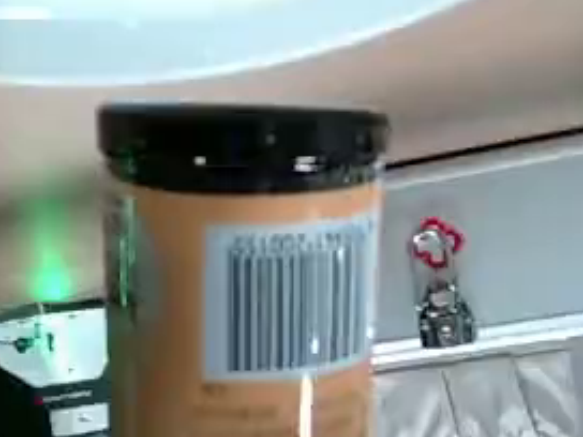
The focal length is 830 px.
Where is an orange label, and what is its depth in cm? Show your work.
Position in the image: (236, 294)
Edges: (110, 349), (369, 349)
Apparent size = 369 - 110 = 259 px
Physical size ≈ 3.7 cm
Distance = focal length · physical size / apparent size = 830 · 3.7 / 259 = 11.9 cm
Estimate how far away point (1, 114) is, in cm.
31.5
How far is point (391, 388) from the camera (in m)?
0.71
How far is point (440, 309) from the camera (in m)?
0.50
